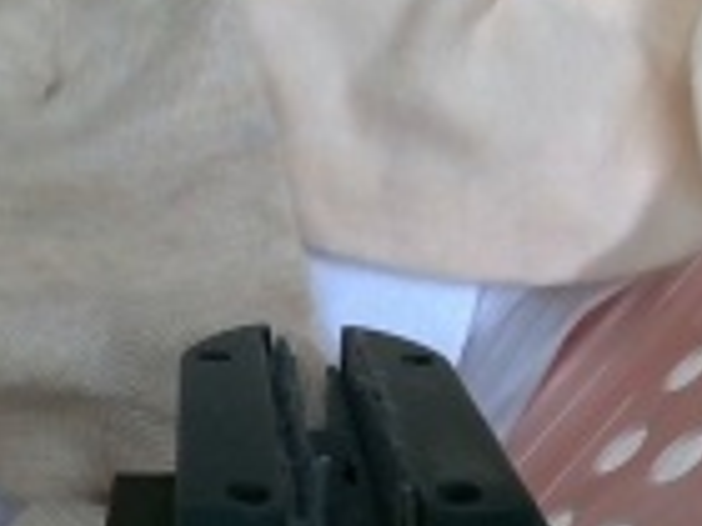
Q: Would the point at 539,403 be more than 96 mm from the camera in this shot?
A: yes
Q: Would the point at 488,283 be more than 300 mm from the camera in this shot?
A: no
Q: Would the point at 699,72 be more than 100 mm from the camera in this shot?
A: yes
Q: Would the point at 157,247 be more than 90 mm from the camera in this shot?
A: yes
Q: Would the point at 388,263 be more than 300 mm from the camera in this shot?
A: no
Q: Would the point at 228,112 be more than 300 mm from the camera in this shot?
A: no
